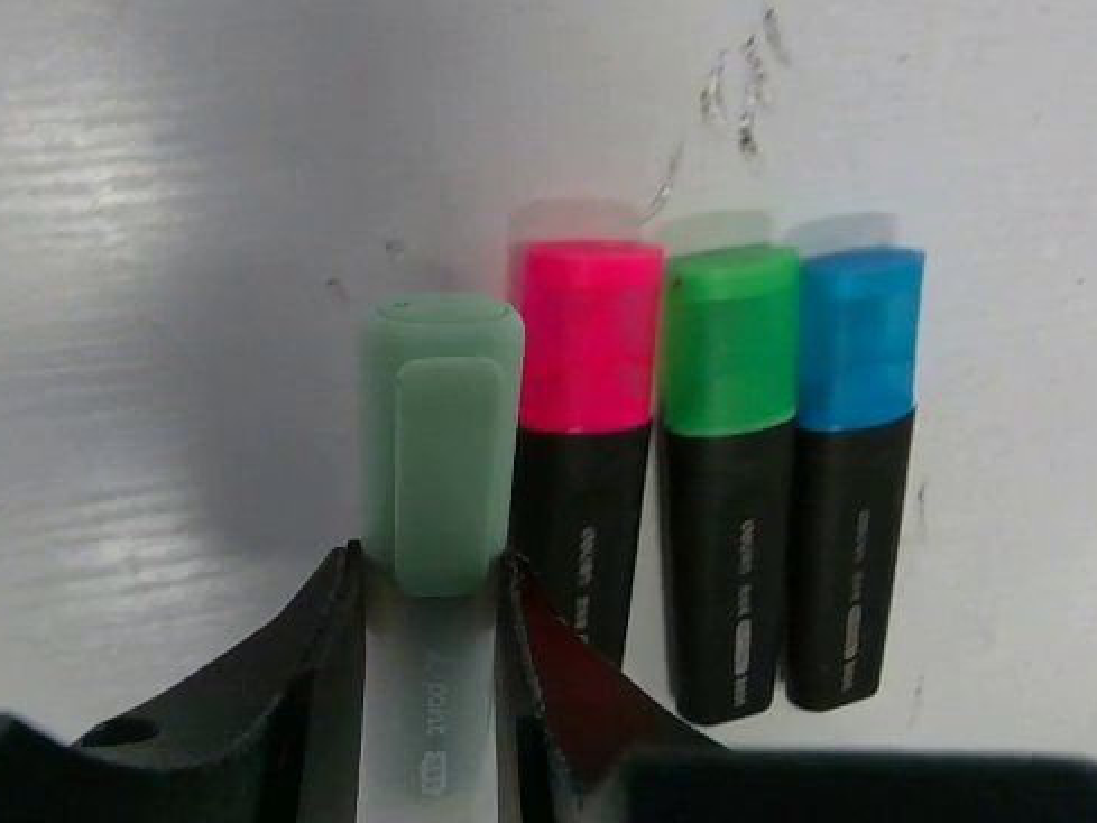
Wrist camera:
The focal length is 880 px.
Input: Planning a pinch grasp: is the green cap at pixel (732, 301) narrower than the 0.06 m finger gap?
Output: yes
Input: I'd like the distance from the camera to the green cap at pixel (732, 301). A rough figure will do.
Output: Around 0.16 m.
